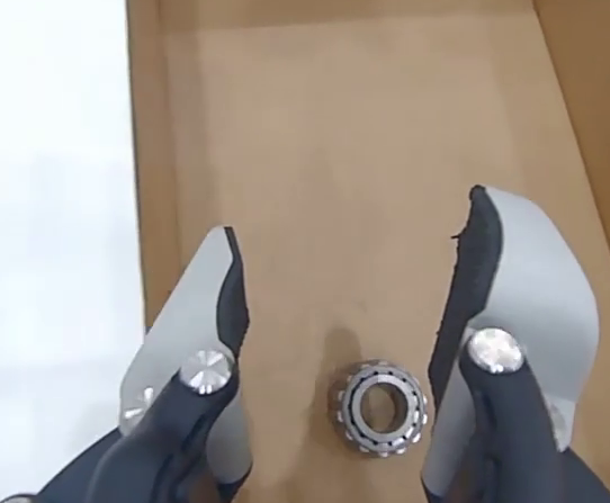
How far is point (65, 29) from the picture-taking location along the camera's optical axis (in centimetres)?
26.1

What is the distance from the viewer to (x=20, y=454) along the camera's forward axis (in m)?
0.21

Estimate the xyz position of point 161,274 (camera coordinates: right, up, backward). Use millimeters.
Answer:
(-50, -8, -187)

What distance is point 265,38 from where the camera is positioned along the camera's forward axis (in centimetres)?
26.0

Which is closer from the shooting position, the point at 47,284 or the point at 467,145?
the point at 47,284

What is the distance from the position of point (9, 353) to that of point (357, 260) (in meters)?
0.15

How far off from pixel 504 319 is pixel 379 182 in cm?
16.2

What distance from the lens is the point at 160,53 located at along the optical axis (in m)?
0.24

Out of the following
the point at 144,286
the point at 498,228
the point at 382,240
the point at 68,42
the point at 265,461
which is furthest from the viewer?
the point at 68,42

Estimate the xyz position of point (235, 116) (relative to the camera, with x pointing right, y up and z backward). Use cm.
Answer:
(-3.3, 6.3, -24.9)

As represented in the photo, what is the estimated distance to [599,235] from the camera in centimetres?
24.3

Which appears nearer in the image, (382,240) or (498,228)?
(498,228)

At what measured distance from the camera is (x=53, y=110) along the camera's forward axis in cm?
25.0

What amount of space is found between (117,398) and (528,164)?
0.689 ft

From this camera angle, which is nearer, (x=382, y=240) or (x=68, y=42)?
(x=382, y=240)

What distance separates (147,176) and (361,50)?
0.436ft

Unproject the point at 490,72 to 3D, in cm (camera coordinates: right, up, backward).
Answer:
(9.2, 9.1, -26.3)

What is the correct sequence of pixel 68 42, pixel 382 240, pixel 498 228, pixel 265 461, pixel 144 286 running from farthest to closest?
pixel 68 42
pixel 382 240
pixel 265 461
pixel 144 286
pixel 498 228

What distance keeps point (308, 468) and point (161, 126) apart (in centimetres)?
15.0

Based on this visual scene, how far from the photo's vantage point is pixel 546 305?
8.7 cm

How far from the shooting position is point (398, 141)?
0.25m

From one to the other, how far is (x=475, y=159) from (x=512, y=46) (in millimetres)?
70

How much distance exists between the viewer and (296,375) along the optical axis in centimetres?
22.1
